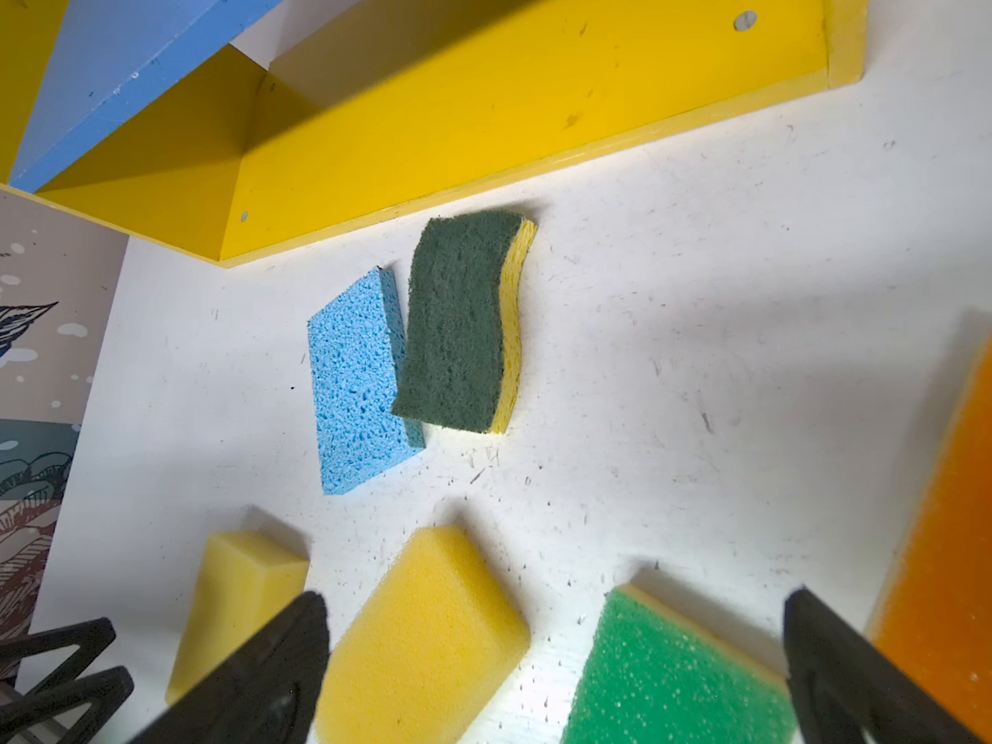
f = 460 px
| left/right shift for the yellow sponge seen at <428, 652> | left: 0.058 m |
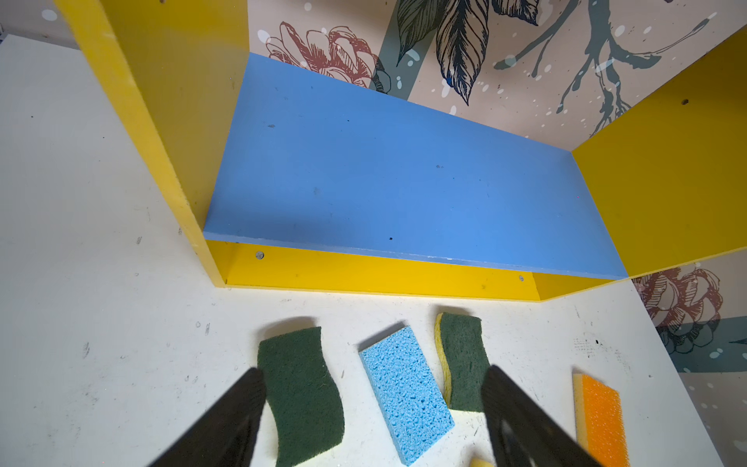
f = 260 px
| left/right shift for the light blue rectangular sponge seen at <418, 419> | right: 0.055 m |
